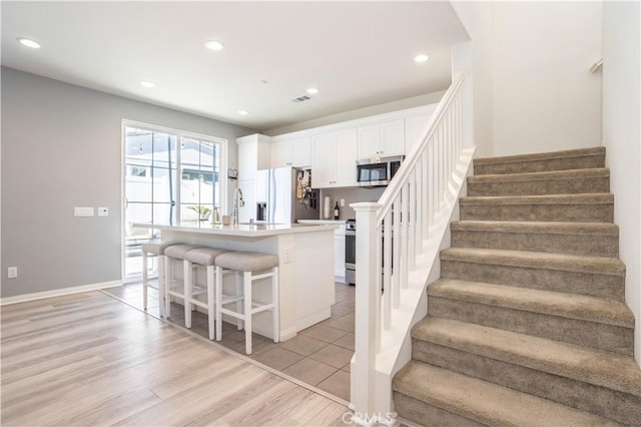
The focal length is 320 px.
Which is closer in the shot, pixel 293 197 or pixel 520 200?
pixel 520 200

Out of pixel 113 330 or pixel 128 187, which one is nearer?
pixel 113 330

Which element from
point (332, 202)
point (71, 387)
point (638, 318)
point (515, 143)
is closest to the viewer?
point (638, 318)

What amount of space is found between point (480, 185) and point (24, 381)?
3.47m

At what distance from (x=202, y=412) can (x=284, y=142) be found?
186 inches

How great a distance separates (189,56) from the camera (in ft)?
11.1

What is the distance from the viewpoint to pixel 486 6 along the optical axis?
356 cm

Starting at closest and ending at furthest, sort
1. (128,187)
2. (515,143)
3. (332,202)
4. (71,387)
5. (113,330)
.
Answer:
(71,387) → (113,330) → (515,143) → (128,187) → (332,202)

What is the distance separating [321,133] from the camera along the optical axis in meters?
5.27

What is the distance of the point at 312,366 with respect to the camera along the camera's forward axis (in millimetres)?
2184

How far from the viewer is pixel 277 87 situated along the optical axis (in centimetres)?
429

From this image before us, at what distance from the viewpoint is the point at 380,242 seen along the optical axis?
5.70 ft

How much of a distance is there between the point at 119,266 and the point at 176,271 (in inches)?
59.1

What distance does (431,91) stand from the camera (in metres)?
4.50

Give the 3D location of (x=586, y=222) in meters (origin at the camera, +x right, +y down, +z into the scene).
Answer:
(1.66, 0.05, 2.01)

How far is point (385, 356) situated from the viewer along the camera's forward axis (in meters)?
1.61

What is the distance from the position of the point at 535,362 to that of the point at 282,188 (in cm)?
434

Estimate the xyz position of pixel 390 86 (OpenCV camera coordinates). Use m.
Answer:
(0.93, -1.69, 4.29)

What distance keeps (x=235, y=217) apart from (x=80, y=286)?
2.40m

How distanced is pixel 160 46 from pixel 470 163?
314 centimetres

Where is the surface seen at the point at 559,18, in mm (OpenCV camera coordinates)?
(2584, -2108, 3484)

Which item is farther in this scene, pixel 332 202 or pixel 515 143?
pixel 332 202

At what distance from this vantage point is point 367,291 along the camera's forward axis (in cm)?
159
